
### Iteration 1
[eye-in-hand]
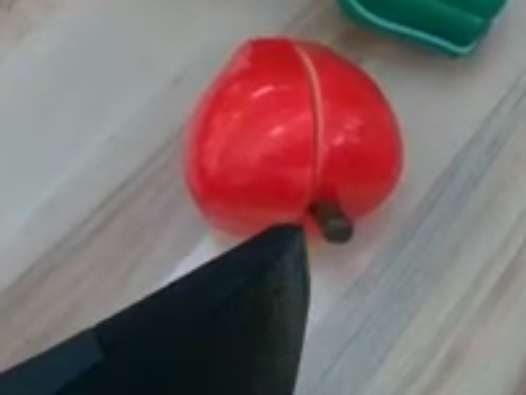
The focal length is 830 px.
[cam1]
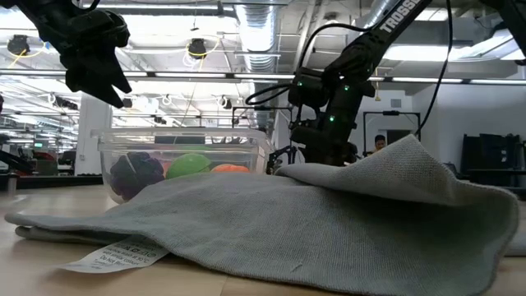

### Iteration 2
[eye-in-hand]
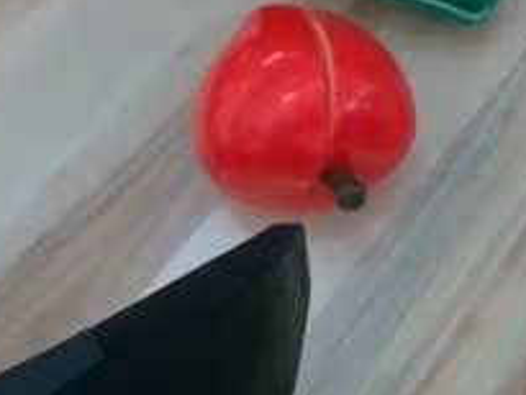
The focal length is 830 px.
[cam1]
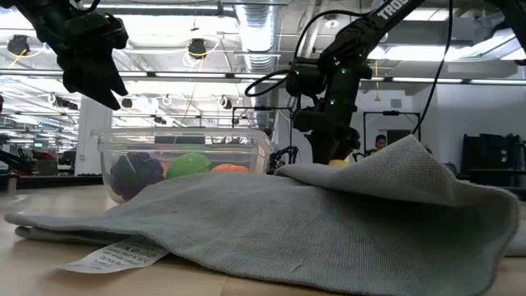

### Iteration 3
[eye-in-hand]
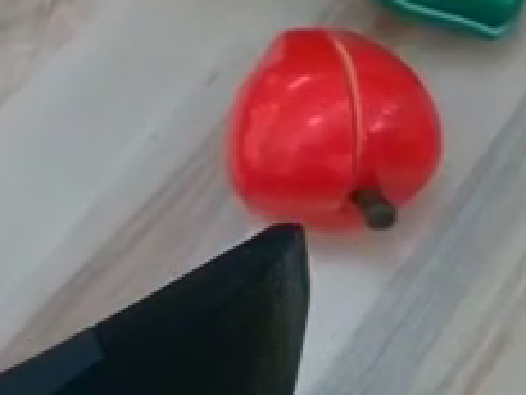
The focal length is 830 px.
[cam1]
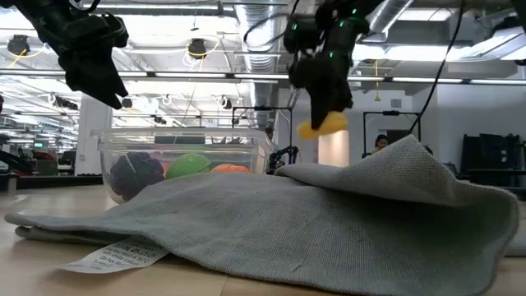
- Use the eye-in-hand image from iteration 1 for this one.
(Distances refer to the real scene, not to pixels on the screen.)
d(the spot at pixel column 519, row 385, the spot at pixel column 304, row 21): 13.7 centimeters
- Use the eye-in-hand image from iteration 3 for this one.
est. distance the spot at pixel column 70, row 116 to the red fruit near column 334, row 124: 10.0 centimeters
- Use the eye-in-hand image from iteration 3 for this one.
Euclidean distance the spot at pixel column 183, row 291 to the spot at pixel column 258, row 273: 0.8 centimeters
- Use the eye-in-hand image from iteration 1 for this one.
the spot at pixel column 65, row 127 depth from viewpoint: 27.6 centimeters
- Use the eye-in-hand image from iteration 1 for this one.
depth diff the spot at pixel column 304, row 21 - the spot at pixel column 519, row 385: 3.7 centimeters
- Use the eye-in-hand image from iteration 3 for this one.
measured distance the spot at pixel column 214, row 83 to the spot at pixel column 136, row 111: 2.5 centimeters
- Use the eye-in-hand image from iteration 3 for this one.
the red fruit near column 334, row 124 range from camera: 21.6 centimeters
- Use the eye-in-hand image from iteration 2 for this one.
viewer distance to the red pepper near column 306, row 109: 21.5 centimeters
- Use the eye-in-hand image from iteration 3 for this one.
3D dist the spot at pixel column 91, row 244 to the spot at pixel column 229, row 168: 6.1 centimeters
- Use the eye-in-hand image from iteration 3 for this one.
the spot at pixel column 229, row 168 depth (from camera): 22.9 centimeters
